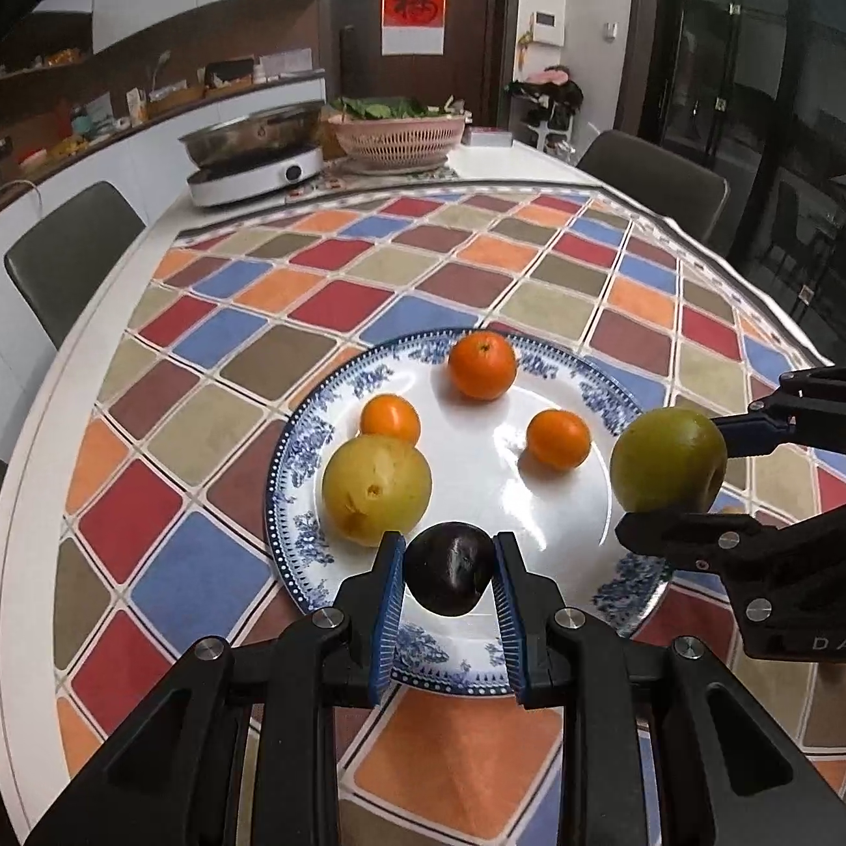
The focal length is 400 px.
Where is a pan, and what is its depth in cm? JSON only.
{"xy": [255, 131], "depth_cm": 41.1}
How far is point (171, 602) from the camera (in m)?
0.158
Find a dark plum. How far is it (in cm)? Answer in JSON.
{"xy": [448, 576], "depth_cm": 10.1}
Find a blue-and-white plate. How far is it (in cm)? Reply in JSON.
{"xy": [609, 589], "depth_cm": 16.5}
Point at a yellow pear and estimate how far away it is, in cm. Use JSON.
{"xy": [378, 490], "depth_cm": 15.3}
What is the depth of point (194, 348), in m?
0.277
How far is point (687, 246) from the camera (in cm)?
45.5
